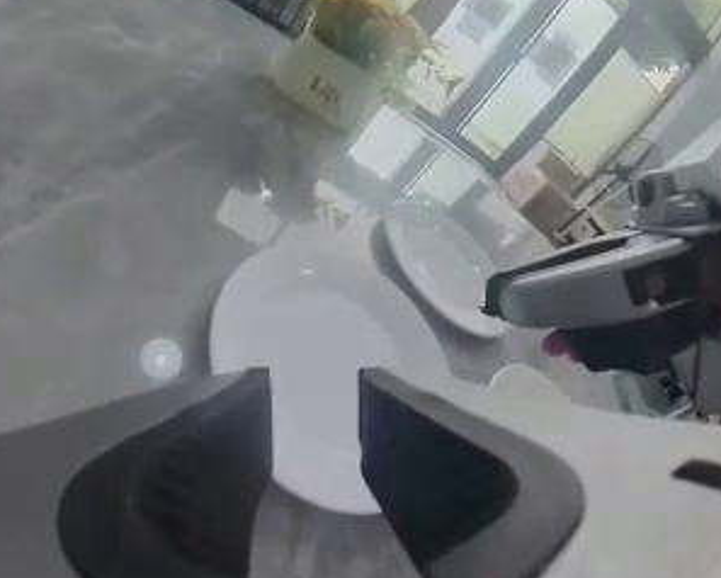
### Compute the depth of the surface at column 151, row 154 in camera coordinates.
20 centimeters

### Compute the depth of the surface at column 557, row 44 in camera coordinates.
288 centimeters

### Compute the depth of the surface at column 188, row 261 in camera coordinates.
19 centimeters

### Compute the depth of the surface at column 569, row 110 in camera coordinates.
331 centimeters

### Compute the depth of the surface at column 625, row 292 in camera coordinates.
17 centimeters

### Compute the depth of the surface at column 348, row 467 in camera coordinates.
18 centimeters

